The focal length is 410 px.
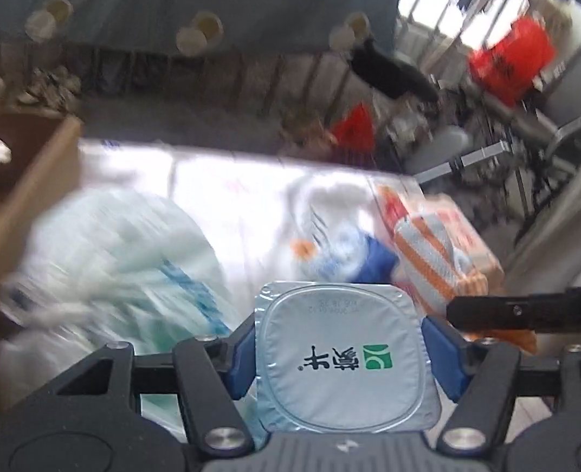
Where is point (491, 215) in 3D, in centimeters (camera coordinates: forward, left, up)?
(115.5, -62.2, 6.1)

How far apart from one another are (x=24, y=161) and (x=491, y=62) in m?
1.33

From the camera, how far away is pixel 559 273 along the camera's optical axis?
98.6 centimetres

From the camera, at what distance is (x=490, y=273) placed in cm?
49.9

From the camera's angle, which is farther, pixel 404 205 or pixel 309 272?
pixel 404 205

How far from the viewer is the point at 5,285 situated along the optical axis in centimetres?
24.2

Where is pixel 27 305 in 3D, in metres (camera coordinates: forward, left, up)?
(0.226, 0.175, -0.046)

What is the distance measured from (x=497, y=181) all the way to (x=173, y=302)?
3.613 feet

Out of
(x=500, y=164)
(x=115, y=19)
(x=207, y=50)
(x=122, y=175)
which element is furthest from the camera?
(x=207, y=50)

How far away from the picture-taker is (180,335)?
242 mm

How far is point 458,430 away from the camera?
0.205ft

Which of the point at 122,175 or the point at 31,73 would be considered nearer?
the point at 122,175

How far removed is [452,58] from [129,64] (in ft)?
4.51

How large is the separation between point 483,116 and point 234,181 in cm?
117.4

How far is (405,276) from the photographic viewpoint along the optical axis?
1.723ft

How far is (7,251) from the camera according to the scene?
0.25 m

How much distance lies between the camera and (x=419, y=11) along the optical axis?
146.9 centimetres

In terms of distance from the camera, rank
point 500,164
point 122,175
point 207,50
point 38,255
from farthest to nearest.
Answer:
point 207,50, point 500,164, point 122,175, point 38,255

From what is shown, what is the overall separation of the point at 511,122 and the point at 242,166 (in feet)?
3.10

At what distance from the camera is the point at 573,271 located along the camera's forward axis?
3.125 ft

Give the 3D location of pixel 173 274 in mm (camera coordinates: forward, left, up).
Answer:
(268, 79, -26)

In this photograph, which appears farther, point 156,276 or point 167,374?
point 156,276

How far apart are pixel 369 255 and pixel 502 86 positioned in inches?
42.59
